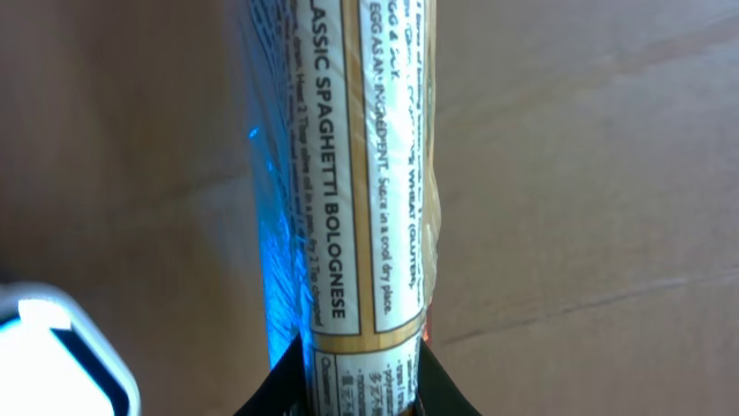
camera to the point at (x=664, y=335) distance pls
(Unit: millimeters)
Roughly 229 mm.
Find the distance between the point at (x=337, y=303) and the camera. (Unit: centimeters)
That's 6.3 cm.
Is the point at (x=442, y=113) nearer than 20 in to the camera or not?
Yes.
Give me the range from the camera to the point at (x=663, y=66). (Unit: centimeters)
Somewhere near 17.4 cm.
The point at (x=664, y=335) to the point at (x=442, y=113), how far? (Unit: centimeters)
19.8 cm
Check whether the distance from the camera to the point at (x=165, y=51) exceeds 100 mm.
Yes.
